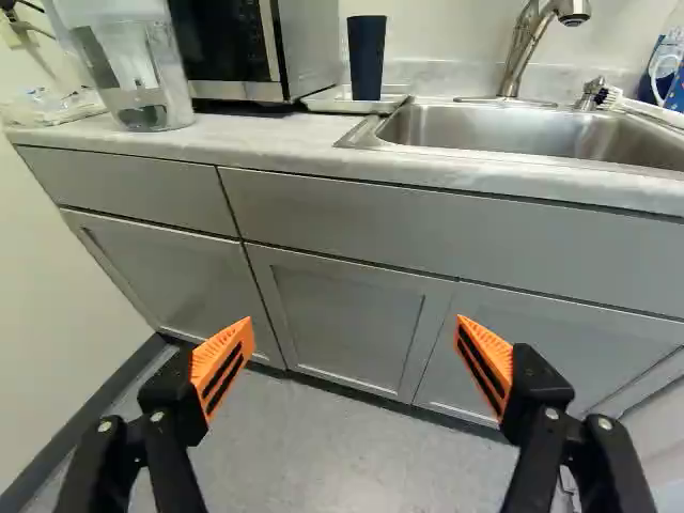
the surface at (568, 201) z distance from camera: 329 mm.
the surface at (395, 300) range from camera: 539 mm.
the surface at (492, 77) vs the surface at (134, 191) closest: The surface at (134, 191).
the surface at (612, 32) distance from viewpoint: 607 mm.
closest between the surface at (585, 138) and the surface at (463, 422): The surface at (585, 138).
